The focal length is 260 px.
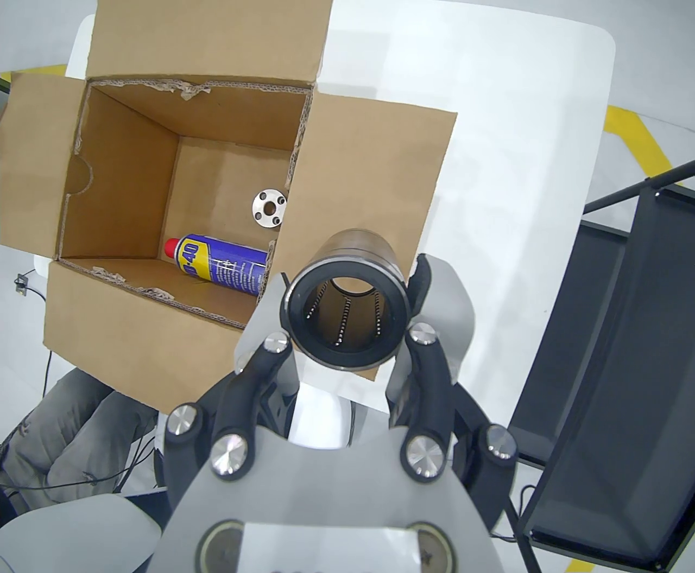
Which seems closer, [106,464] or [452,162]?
[452,162]

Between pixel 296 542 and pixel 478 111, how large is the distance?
0.442m

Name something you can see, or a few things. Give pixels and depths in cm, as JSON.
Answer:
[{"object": "hollow metal bearing cylinder", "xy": [348, 305], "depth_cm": 14.4}, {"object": "spray can", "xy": [216, 265], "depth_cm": 35.4}]

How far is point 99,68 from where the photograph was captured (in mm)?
272

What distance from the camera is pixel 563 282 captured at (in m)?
0.814

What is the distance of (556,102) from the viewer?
31.0 centimetres

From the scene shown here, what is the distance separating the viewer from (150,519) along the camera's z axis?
0.383m

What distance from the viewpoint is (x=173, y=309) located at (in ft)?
0.862

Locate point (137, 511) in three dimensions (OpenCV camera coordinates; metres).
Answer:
(-0.329, 0.386, 0.379)

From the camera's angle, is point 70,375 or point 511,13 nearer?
point 511,13

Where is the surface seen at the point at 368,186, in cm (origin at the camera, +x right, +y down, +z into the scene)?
(2.4, -7.4, 21.3)

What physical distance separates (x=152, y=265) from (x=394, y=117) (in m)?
0.401

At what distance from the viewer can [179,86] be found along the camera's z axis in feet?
0.852

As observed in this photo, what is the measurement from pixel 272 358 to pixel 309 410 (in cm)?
37.9

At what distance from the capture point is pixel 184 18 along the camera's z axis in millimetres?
237

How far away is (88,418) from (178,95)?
2.969 feet

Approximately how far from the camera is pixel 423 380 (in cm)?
7.5

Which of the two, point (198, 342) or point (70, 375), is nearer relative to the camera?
point (198, 342)
